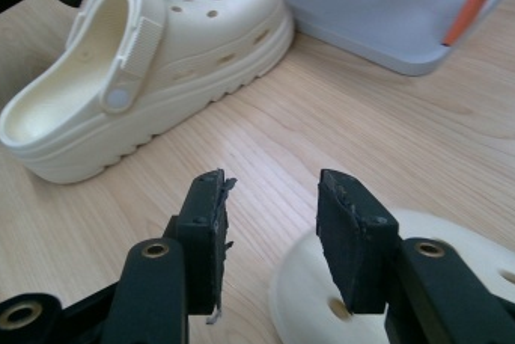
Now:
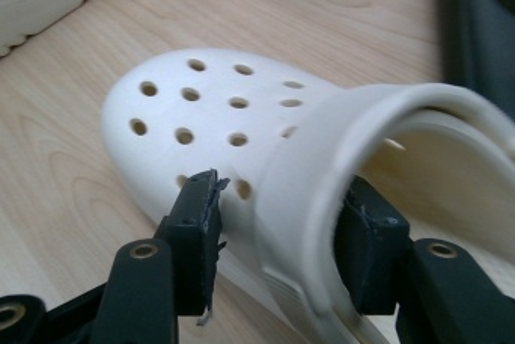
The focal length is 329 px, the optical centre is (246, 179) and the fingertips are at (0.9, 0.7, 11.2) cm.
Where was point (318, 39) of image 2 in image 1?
[465, 172]
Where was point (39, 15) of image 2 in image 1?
[169, 118]
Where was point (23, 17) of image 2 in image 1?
[155, 120]
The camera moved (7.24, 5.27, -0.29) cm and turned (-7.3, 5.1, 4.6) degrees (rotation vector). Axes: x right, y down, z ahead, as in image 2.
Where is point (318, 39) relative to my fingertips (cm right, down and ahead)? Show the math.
In image 1: (465, 172)
Lens distortion: small
Without the rotation = (465, 172) rotated by (7.3, -5.1, -4.6) degrees = (425, 115)
Parallax in x = 425 - 318 = 107 px
Pixels from centre = 425 - 246 = 179 px
Depth = (focal length * move right - pixels from centre * move ahead) / parallax = (329 * 7.24 - 179 * (-0.29)) / 107 = (2381.96 - (-51.91)) / 107 = 2433.87 / 107 = 22.7 cm
Right of the camera = (x - centre x) * depth / focal length = (318 - 246) * 22.7 / 329 = 5.0 cm
Down from the camera = (y - centre y) * depth / focal length = (39 - 179) * 22.7 / 329 = -9.7 cm
Offset = (right, down, depth) - fingertips = (5.0, -9.7, 22.7) - (0.9, 0.7, 11.2) = (4.1, -10.4, 11.5) cm
Would the fingertips close on that exact spot? no
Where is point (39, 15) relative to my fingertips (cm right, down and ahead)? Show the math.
In image 1: (169, 118)
Lens distortion: small
Without the rotation = (169, 118) rotated by (7.3, -5.1, -4.6) degrees = (128, 79)
Parallax in x = 128 - 39 = 89 px
Pixels from centre = 128 - 246 = -118 px
Depth = (focal length * move right - pixels from centre * move ahead) / parallax = (329 * 7.24 - (-118) * (-0.29)) / 89 = (2381.96 - 34.22) / 89 = 2347.74 / 89 = 26.4 cm
Right of the camera: about -16.8 cm
Down from the camera: about -13.3 cm
Offset = (right, down, depth) - fingertips = (-16.8, -13.3, 26.4) - (0.9, 0.7, 11.2) = (-17.7, -14.0, 15.2) cm
Would the fingertips close on that exact spot? no
